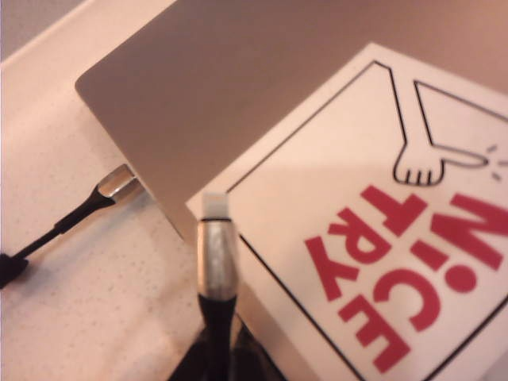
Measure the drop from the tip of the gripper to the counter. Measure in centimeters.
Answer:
2.4 cm
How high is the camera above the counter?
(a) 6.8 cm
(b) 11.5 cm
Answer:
b
